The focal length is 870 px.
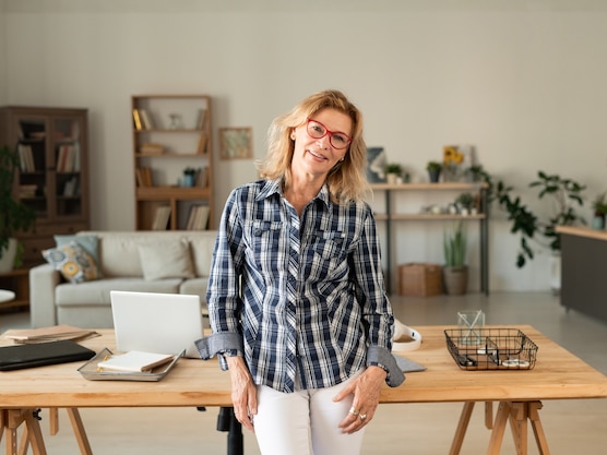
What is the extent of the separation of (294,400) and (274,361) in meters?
0.11

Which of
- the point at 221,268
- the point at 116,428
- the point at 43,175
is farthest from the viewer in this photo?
the point at 43,175

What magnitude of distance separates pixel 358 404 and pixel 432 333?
40.0 inches

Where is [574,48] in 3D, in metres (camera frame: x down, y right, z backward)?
(-1.97, 2.99, -9.56)

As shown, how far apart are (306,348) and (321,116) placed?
0.61m

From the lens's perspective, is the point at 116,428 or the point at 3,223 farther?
the point at 3,223

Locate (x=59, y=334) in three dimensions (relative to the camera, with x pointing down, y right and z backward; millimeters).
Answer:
(390, -890, -3151)

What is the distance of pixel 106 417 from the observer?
15.0ft

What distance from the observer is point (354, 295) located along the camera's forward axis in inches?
95.0

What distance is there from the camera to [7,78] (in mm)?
9495

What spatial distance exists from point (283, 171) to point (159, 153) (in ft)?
24.0

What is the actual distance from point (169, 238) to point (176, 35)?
2939 millimetres

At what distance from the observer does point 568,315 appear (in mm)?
7930

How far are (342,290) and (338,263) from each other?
8 centimetres

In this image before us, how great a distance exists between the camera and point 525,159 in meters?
9.65

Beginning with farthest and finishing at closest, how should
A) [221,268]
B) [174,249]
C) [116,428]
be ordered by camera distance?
[174,249], [116,428], [221,268]

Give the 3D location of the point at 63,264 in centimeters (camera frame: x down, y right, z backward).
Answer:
(30, -197, -709)

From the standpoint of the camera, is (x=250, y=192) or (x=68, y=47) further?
(x=68, y=47)

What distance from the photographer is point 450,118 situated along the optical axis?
31.7 ft

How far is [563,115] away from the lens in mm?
9604

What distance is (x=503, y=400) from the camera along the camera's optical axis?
254 cm

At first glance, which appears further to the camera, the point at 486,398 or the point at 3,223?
the point at 3,223

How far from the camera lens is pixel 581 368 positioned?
261 centimetres
